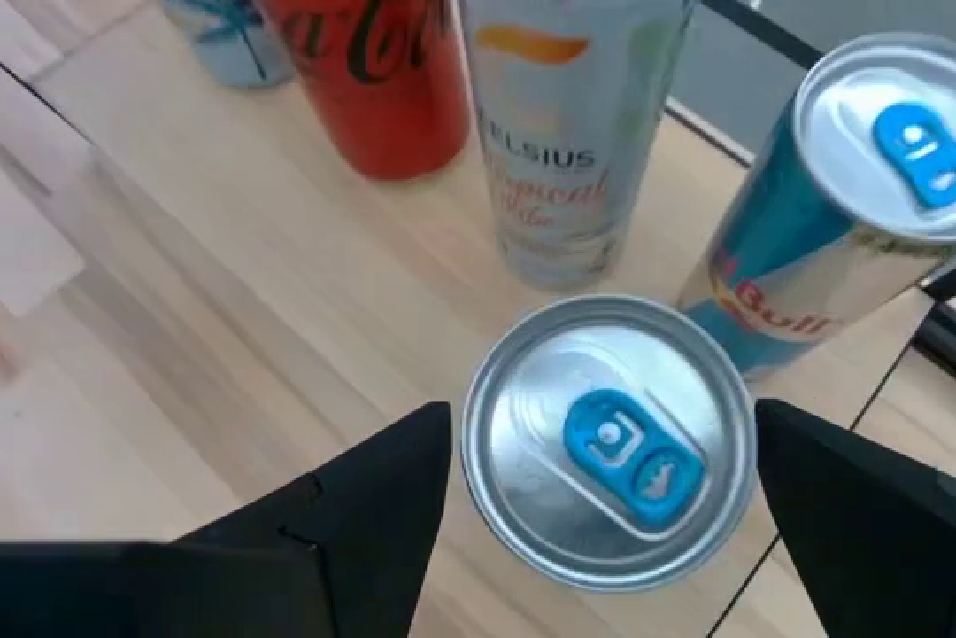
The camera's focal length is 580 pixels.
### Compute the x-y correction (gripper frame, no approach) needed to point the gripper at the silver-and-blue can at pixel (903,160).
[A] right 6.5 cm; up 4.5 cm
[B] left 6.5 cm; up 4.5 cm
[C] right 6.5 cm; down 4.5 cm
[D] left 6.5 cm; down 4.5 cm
[A] right 6.5 cm; up 4.5 cm

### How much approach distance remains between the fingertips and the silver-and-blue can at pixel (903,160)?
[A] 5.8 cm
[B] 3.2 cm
[B] 3.2 cm

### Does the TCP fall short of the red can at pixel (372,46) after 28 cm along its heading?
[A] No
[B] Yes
[A] No

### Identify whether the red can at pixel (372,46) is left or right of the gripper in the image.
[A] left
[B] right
[A] left

